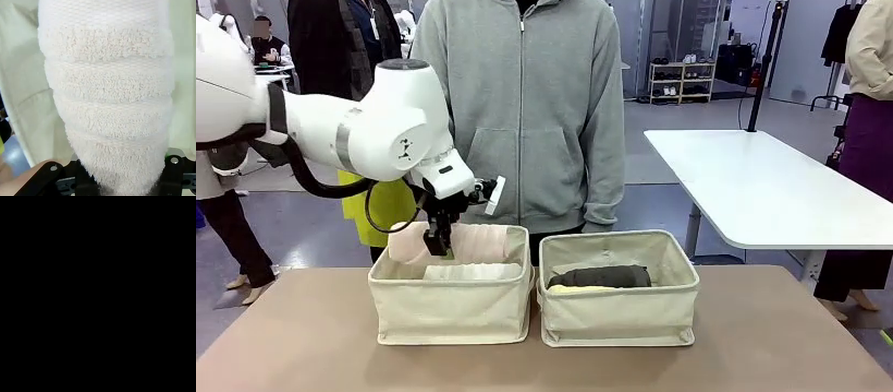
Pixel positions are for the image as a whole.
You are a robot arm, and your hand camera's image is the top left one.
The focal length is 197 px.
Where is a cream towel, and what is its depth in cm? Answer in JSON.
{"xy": [110, 86], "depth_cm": 8.1}
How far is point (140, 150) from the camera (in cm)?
9.0
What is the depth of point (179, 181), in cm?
8.6
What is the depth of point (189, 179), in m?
0.10
